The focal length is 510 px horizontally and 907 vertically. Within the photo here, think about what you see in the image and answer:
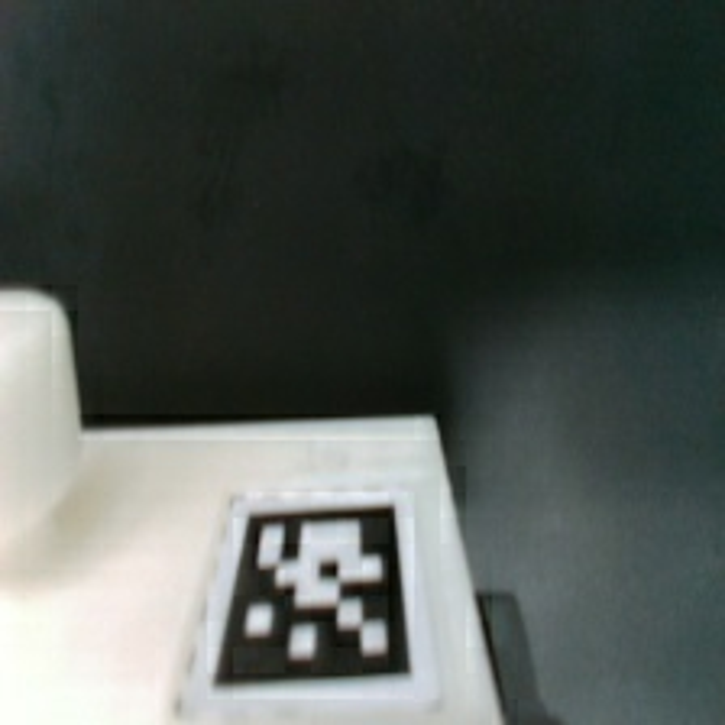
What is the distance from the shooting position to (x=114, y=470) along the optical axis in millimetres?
92

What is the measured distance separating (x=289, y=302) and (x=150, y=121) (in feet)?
0.093

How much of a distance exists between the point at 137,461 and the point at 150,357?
1.1 cm

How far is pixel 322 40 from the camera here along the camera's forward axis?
0.083 metres

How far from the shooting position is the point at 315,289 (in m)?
0.091

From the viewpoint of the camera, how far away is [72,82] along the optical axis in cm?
8.4

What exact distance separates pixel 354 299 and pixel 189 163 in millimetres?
31

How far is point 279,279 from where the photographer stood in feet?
0.296

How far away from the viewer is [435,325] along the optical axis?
0.092 meters

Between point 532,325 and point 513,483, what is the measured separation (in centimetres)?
1.8

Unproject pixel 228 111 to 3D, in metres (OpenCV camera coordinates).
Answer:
(-0.023, -0.023, 0.085)

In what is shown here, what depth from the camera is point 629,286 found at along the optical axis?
9.2 centimetres

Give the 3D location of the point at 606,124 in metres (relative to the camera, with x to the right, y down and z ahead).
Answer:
(0.040, -0.022, 0.087)

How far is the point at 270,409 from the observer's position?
95mm

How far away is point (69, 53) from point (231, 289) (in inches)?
1.29

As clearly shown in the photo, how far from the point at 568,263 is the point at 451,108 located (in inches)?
1.03

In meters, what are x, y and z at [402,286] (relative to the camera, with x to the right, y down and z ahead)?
(0.006, -0.007, 0.091)

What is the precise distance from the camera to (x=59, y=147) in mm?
86
